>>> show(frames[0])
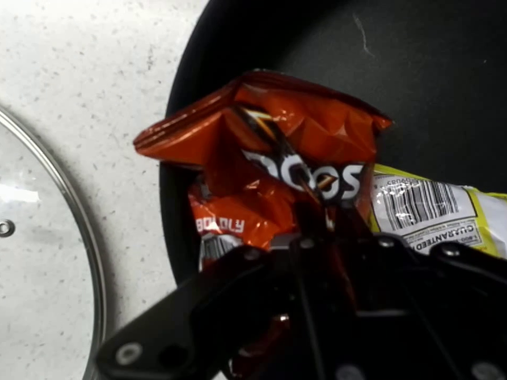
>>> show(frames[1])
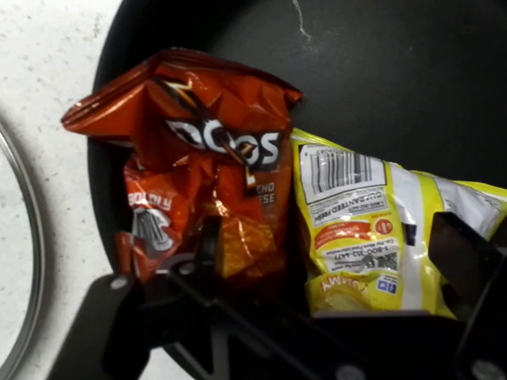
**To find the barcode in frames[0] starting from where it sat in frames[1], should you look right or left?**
Right

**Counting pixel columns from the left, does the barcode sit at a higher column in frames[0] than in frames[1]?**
Yes

